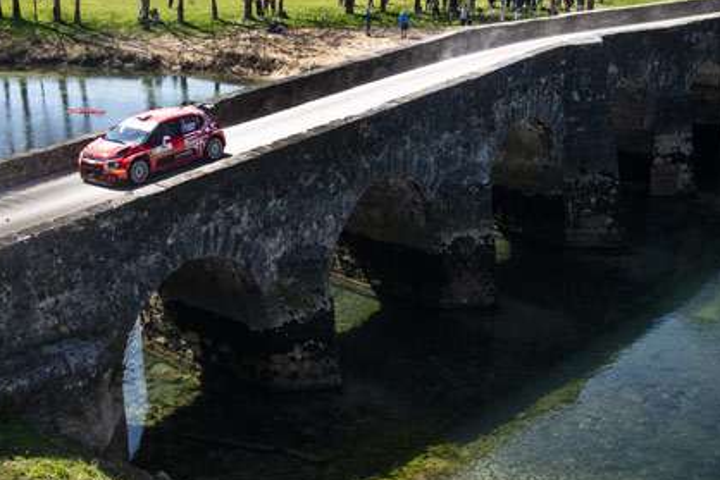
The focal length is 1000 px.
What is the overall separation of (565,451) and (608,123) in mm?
14715

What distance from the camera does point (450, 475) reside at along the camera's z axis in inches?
807

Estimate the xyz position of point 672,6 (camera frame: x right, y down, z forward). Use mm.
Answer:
(13711, -10316, 44756)

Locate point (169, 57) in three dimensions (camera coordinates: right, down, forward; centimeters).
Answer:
(-1079, -1037, 5575)

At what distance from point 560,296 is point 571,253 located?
11.2ft

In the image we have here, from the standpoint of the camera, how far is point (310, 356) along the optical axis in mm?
23060

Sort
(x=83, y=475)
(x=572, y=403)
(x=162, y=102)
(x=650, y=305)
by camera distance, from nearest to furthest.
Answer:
(x=83, y=475), (x=572, y=403), (x=650, y=305), (x=162, y=102)

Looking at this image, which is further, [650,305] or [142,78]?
[142,78]

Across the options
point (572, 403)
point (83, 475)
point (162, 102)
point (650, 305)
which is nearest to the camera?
point (83, 475)

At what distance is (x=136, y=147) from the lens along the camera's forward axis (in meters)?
21.1

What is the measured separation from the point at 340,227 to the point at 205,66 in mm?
33869

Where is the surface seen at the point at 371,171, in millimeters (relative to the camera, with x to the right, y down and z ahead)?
(265, -1673, 24214)

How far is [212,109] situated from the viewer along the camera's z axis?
25734 mm

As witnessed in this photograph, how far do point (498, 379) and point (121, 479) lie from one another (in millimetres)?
11692

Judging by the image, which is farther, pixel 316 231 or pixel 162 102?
pixel 162 102

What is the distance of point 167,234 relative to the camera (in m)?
19.0

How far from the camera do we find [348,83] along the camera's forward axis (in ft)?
98.6

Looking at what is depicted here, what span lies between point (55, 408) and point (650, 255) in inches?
877

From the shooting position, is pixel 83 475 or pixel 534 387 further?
pixel 534 387

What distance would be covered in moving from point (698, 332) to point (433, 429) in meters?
9.51

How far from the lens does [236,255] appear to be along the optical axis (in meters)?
20.8

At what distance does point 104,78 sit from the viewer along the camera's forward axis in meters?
53.5

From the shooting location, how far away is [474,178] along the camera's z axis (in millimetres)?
28093
